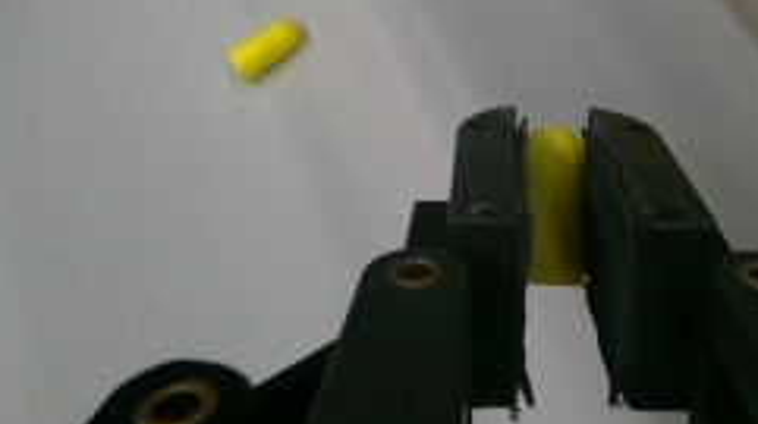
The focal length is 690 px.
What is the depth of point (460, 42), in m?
0.233
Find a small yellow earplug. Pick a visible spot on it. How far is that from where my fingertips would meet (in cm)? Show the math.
Where the fingertips would meet: at (537, 152), depth ≈ 11.2 cm
Small yellow earplug: at (548, 205), depth ≈ 9.0 cm
Forward = object depth − fingertip depth = 9.0 − 11.2 = -2.2 cm
Right of the fingertips ≈ 0.0 cm
Down from the fingertips ≈ 0.6 cm
Distance = √(forward² + right² + down²) = √((-2.2)² + 0.0² + 0.6²) = 2.3 cm
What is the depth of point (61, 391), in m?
0.204
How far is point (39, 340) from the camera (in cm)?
21.0
